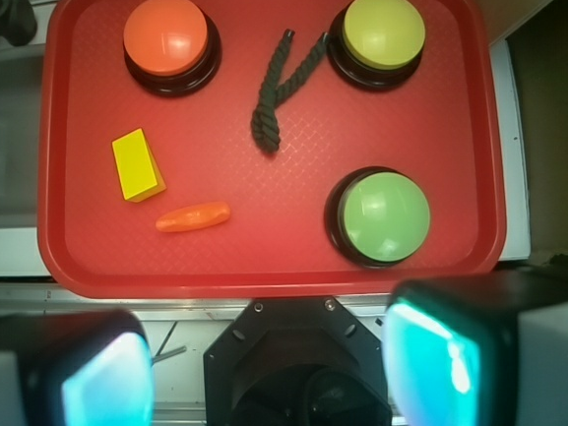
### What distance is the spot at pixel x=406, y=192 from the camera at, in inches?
10.0 inches.

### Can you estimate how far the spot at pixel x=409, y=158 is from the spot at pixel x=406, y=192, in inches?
2.2 inches.

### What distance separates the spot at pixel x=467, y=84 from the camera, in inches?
11.9 inches.

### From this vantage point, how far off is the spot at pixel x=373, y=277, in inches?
11.1 inches.

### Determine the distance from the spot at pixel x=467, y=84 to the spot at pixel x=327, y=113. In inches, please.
5.5 inches.

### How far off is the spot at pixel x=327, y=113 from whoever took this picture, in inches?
11.5 inches.

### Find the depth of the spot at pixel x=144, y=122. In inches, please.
11.1 inches.

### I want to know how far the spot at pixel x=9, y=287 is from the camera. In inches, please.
10.6 inches.

